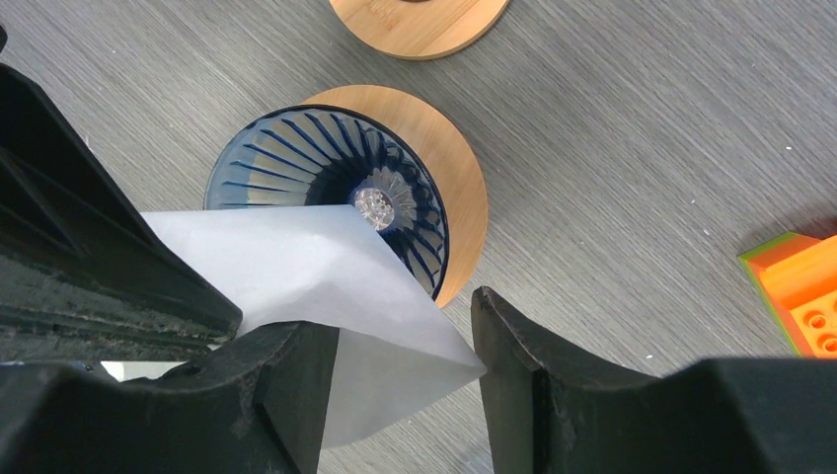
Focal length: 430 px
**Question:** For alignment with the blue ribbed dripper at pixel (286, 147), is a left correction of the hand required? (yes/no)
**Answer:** Yes

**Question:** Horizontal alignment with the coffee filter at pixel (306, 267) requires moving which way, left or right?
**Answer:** Left

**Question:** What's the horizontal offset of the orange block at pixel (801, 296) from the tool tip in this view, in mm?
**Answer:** Right by 227 millimetres

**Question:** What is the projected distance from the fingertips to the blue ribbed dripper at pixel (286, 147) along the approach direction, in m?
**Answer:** ~0.054 metres

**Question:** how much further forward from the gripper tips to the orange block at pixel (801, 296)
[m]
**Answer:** ~0.049 metres

